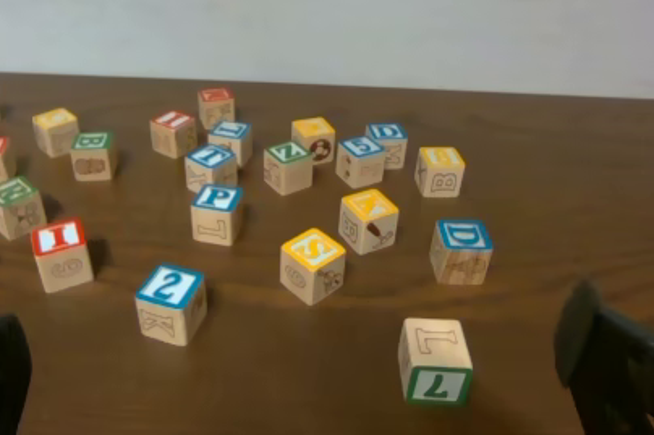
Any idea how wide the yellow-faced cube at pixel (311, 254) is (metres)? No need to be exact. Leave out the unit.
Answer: 0.04
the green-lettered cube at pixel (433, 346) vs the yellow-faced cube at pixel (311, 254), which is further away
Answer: yellow-faced cube
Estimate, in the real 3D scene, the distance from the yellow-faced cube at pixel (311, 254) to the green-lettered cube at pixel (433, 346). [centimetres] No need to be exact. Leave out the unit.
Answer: 9
